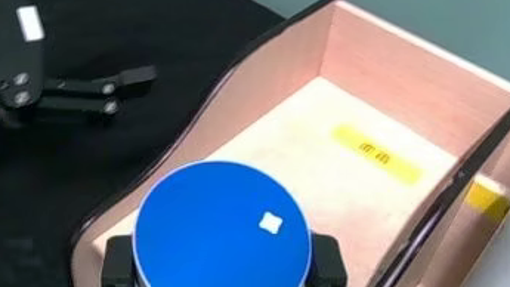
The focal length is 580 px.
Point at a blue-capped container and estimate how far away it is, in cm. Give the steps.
Pixel: (219, 235)
Edges: (136, 263), (311, 247)
Size in the image = √((311 − 136)² + (263 − 247)²) = 176 px
Physical size ≈ 4.5 cm
Distance from the camera = focal length × physical size / size in the image = 580 × 4.5 / 176 = 14.8 cm
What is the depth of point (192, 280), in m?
0.14
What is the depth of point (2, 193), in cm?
37.7
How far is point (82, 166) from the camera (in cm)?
39.8
